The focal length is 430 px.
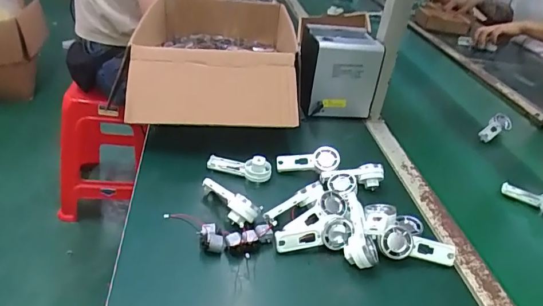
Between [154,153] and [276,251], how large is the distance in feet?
0.87

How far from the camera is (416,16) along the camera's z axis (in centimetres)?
184.9

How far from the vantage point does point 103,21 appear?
3.838 feet

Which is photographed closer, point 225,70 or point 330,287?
point 330,287

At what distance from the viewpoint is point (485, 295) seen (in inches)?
19.59

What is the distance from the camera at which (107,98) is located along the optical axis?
51.95 inches

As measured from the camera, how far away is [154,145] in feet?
2.19

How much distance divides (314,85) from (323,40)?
0.09m

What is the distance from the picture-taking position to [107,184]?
1476 mm

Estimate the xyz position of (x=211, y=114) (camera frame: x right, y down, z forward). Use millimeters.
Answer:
(-120, -76, 862)

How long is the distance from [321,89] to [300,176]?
8.33 inches

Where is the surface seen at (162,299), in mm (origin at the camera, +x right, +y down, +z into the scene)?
(-112, 150, 444)

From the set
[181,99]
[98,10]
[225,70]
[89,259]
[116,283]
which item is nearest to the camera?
[116,283]

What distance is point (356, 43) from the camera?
0.80 meters

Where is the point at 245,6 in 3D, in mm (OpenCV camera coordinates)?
(-56, -318, 940)

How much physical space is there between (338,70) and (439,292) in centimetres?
43.3

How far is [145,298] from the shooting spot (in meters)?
0.44

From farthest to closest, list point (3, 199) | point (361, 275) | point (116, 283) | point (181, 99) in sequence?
point (3, 199), point (181, 99), point (361, 275), point (116, 283)

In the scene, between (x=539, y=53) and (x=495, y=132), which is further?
(x=539, y=53)

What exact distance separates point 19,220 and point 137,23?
85.9 cm

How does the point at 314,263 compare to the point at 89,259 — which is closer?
the point at 314,263

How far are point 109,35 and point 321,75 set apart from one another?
2.312ft

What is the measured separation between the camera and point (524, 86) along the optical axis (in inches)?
49.12
